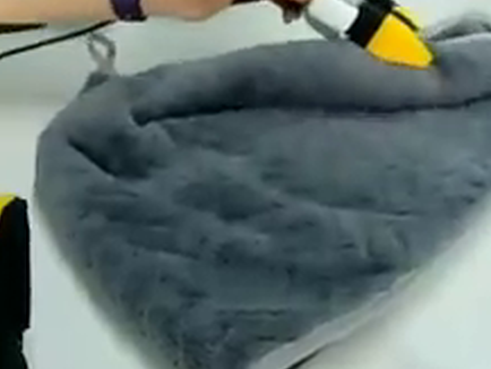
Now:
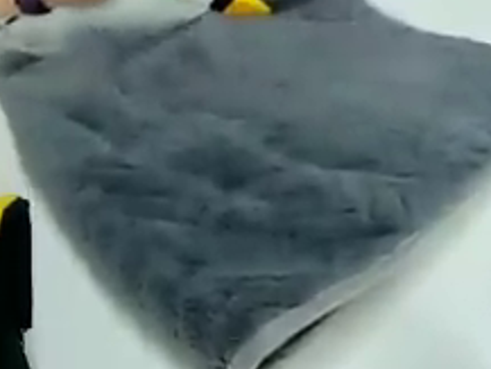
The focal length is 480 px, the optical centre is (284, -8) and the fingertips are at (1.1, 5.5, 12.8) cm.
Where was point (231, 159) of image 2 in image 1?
[232, 194]
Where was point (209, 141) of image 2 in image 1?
[211, 177]
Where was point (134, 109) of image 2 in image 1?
[138, 145]
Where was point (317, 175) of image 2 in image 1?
[316, 211]
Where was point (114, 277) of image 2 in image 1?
[115, 305]
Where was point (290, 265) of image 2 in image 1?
[287, 301]
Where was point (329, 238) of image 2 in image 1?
[326, 276]
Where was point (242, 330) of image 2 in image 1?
[238, 361]
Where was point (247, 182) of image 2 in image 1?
[248, 217]
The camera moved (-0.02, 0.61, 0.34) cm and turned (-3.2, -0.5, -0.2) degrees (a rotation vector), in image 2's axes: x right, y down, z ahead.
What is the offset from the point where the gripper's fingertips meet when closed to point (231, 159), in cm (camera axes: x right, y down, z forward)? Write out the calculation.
Match in image 1: (232, 194)
Lens distortion: too large to triangulate
Depth ≈ 22.7 cm
Right of the camera ≈ -2.6 cm
Down from the camera ≈ 8.3 cm
From the fingertips = (right, down, depth) − fingertips = (-2.6, 8.3, 22.7) − (1.1, 5.5, 12.8) = (-3.7, 2.8, 9.9) cm
Between the fingers? no
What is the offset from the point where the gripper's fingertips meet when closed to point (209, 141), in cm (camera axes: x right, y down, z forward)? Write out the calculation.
Match in image 1: (211, 177)
Lens distortion: too large to triangulate
Depth ≈ 24.2 cm
Right of the camera ≈ -4.0 cm
Down from the camera ≈ 7.8 cm
From the fingertips = (right, down, depth) − fingertips = (-4.0, 7.8, 24.2) − (1.1, 5.5, 12.8) = (-5.1, 2.3, 11.4) cm
Between the fingers? no
